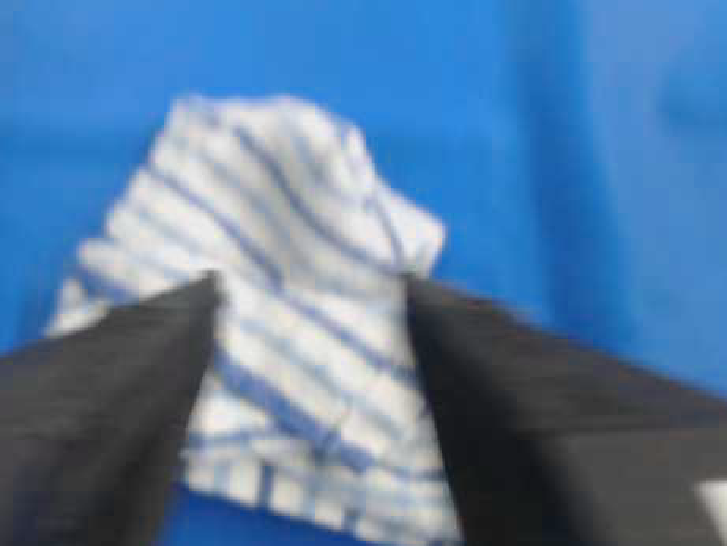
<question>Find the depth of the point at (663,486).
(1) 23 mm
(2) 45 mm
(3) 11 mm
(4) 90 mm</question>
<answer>4</answer>
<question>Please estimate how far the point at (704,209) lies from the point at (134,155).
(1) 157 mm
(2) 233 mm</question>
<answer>2</answer>
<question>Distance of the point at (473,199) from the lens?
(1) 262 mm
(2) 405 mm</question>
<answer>2</answer>
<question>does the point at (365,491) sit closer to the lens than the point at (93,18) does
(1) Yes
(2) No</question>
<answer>1</answer>
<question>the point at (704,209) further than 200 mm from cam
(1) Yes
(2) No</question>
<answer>1</answer>
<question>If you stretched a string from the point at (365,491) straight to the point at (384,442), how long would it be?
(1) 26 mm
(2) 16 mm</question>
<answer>2</answer>
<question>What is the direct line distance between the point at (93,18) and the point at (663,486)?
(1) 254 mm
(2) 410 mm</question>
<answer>2</answer>
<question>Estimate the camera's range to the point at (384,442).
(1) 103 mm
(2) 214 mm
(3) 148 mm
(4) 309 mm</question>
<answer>4</answer>
